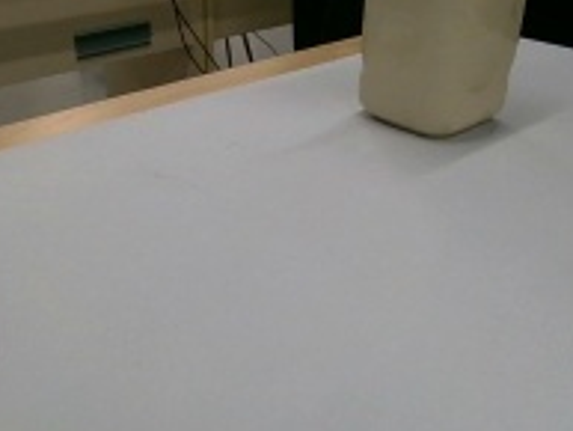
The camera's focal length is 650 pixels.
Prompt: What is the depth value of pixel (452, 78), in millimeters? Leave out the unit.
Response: 408

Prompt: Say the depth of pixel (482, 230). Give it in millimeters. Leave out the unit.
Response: 336

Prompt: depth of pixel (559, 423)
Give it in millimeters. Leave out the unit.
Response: 226

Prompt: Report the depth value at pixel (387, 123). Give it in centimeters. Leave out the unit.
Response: 45.9

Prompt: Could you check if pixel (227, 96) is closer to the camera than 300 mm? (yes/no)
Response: No

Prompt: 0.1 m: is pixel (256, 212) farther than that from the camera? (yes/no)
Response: Yes

